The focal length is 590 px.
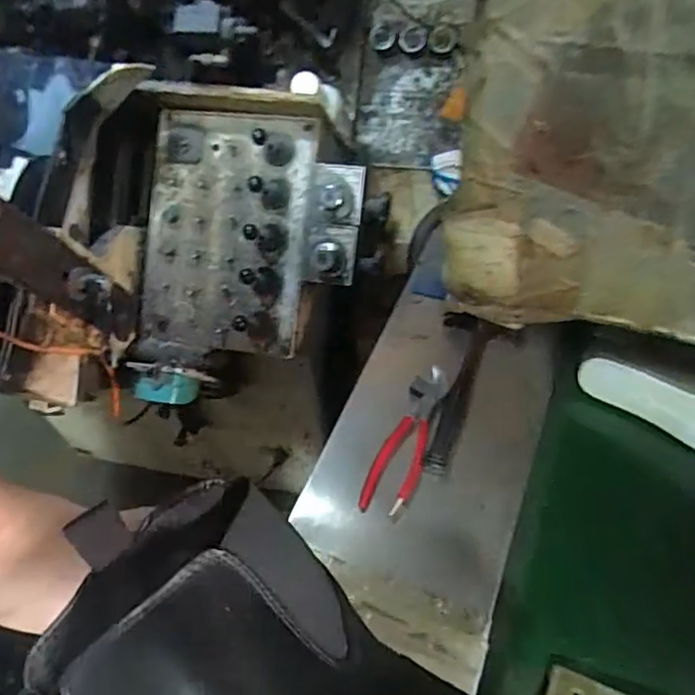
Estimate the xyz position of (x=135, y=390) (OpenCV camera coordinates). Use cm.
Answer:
(-28.7, 5.9, 80.5)

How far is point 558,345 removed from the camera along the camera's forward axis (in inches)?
30.25

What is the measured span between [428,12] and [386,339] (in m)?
0.63

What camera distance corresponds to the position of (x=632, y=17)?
7.90 inches

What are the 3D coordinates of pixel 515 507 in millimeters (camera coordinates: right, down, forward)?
(177, 169, 626)

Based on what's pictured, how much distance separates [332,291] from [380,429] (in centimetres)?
48.9

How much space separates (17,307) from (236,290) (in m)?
0.28

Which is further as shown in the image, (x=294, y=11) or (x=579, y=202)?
(x=294, y=11)

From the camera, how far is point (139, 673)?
22.2 centimetres

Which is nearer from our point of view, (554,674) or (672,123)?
(672,123)

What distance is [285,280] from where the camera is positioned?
0.84 metres

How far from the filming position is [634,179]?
24.3 cm

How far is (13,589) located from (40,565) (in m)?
0.02

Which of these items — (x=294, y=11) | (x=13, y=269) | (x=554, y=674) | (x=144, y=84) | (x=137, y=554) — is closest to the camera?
(x=137, y=554)

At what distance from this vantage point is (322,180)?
0.83m

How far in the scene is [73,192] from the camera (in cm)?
77.1

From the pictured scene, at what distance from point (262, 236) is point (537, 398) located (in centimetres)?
43.1

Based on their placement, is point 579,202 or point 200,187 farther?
point 200,187

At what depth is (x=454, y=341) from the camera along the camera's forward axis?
76.8cm

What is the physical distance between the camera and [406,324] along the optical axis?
804 millimetres

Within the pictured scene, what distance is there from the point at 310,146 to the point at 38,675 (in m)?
0.74

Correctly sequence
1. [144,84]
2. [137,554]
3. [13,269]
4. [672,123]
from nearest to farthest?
1. [672,123]
2. [137,554]
3. [13,269]
4. [144,84]

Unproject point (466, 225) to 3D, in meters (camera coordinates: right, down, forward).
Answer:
(0.057, -0.058, 0.284)
